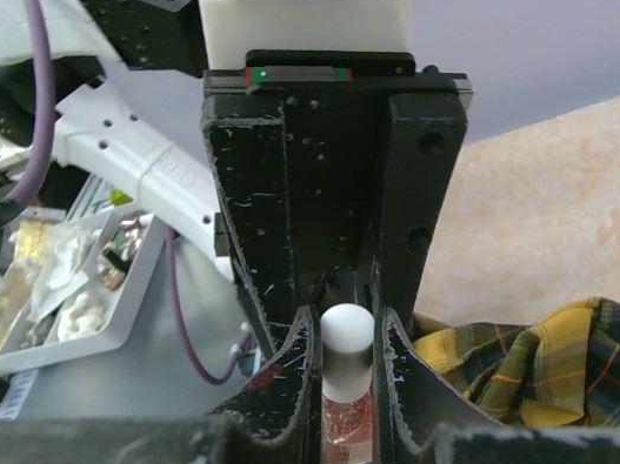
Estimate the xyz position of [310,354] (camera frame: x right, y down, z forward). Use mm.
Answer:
(0, 25, 105)

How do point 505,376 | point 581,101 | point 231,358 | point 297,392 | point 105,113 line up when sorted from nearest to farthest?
point 297,392
point 505,376
point 105,113
point 231,358
point 581,101

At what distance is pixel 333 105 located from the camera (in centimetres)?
14.7

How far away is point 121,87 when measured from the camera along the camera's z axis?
2.293ft

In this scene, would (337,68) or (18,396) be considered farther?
(18,396)

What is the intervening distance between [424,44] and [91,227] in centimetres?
58.6

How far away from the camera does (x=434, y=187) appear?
0.495ft

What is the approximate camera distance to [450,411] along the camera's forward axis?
0.244 ft

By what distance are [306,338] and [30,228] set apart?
2.789ft

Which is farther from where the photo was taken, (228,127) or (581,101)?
(581,101)

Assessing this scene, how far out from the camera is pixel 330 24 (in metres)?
0.143

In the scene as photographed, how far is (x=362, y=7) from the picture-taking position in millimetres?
140

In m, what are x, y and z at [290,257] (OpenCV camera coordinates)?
(-0.006, 0.008, 0.157)

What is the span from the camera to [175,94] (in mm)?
702

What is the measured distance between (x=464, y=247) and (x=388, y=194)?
418 millimetres

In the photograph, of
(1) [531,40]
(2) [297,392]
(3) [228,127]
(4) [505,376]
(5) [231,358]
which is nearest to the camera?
(2) [297,392]

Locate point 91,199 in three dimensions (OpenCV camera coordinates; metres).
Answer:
(-0.408, -0.061, 1.010)

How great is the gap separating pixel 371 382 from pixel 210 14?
10.6 centimetres

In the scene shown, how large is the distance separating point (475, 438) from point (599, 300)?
368 millimetres

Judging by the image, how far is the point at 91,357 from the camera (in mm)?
691

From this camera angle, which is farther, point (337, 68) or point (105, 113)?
point (105, 113)

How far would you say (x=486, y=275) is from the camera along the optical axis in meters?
0.503

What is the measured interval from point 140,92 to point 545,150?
20.61 inches
